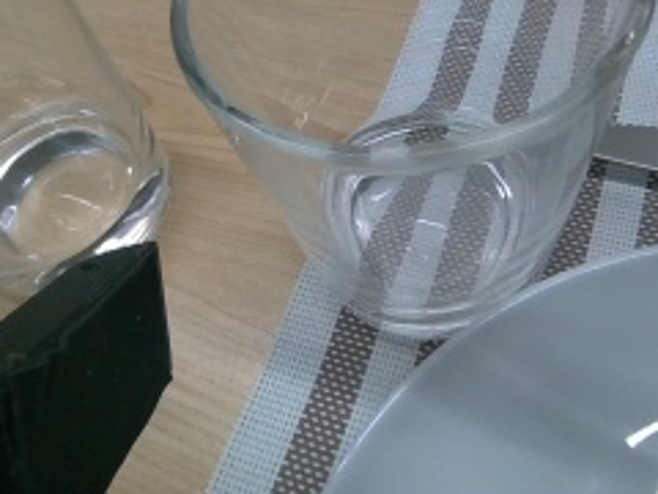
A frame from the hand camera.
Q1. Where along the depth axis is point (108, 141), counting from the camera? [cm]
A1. Around 15.2 centimeters

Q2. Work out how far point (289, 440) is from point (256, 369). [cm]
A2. Around 2.0 centimeters

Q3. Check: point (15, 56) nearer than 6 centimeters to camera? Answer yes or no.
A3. No

